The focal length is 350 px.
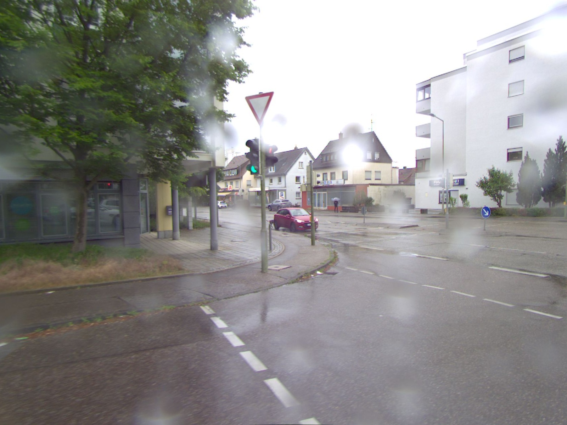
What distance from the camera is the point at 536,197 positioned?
2841cm

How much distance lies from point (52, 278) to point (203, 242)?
8.48 m

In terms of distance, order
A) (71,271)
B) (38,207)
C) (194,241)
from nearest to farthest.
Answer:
(71,271)
(38,207)
(194,241)

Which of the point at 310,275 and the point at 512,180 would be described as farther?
the point at 512,180

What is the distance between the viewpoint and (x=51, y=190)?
34.1 feet

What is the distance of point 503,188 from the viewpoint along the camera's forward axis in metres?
28.3

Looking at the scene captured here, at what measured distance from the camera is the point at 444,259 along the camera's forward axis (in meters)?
10.5

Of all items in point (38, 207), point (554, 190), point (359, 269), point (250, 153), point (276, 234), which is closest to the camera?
point (250, 153)

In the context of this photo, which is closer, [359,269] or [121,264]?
[121,264]

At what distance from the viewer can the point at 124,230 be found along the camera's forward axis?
11328 millimetres

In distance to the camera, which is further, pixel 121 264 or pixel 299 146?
pixel 299 146

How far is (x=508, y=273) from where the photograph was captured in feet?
27.6

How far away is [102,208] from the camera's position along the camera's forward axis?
11357mm

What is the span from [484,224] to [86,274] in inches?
710

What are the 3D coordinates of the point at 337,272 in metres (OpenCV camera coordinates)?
(1.42, 1.52, 9.16)

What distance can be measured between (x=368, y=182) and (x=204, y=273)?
40.2m

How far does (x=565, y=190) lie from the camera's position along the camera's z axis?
2562 cm

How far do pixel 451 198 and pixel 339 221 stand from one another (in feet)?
50.4

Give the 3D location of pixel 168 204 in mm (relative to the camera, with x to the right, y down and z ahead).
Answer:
(-5491, -366, 16918)

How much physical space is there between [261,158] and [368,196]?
38039mm

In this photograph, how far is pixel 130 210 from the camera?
1142cm

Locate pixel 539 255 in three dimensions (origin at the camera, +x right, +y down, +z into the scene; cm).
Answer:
(810, 129, 1075)

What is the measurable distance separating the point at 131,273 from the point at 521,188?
28.8 m
